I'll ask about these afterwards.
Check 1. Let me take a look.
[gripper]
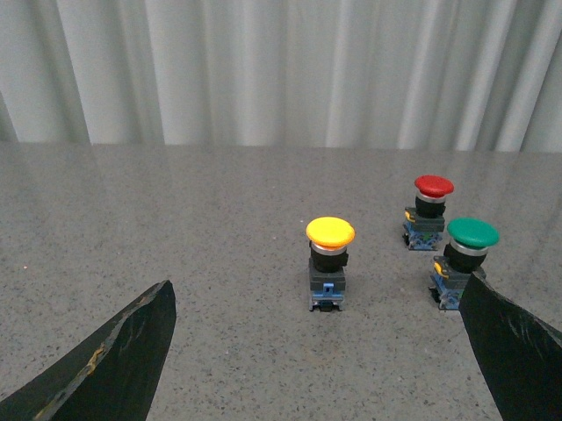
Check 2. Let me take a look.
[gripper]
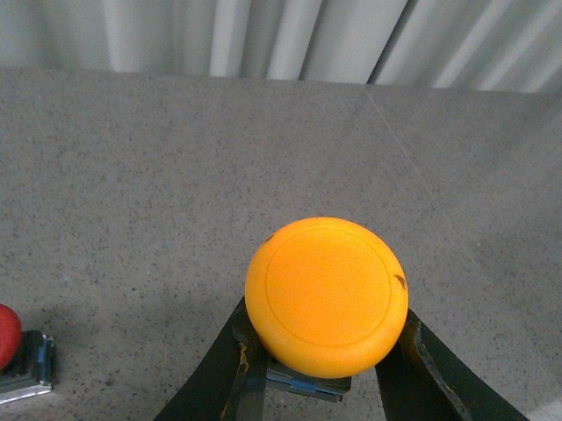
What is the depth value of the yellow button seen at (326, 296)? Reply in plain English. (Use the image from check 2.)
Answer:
The yellow button seen at (326, 296) lies at roughly 75 millimeters from the camera.
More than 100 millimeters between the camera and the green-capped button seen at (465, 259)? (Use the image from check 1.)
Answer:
yep
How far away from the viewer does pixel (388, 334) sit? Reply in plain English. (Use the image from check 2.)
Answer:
The camera is separated from pixel (388, 334) by 72 millimeters.
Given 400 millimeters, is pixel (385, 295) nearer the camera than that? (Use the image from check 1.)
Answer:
yep
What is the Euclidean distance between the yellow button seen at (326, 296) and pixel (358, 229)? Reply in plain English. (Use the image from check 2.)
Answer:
Straight-line distance, the yellow button seen at (326, 296) to pixel (358, 229): 19 millimeters.
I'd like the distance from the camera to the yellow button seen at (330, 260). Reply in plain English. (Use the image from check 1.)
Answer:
The distance between the lens and the yellow button seen at (330, 260) is 276 millimeters.
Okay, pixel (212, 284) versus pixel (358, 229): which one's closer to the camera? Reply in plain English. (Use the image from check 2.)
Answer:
Between pixel (212, 284) and pixel (358, 229), the lens is nearest to pixel (358, 229).
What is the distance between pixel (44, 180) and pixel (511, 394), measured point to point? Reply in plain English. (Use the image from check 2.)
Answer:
The distance of pixel (44, 180) from pixel (511, 394) is about 425 millimeters.
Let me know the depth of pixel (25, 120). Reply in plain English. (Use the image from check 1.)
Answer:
The camera's distance to pixel (25, 120) comes out to 673 millimeters.
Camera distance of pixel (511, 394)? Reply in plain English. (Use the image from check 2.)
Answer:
The range from the camera to pixel (511, 394) is 281 millimeters.
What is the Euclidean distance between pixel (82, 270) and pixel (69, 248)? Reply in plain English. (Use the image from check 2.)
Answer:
A straight line from pixel (82, 270) to pixel (69, 248) would be 22 millimeters long.
